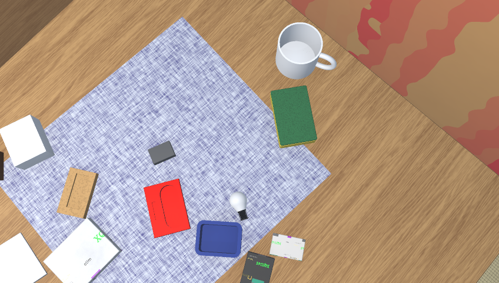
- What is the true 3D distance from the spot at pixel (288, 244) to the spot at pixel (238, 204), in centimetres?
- around 11.6 cm
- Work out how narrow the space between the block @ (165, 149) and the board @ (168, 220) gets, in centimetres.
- around 3.7 cm
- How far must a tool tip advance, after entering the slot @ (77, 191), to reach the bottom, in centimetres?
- around 0.5 cm
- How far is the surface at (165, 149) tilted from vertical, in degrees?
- around 90°
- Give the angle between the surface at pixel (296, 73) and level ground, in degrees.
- around 90°
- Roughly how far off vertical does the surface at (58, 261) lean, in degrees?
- around 90°
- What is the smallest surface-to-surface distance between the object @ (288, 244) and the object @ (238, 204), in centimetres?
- around 5.3 cm
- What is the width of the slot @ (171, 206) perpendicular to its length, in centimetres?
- around 3.4 cm
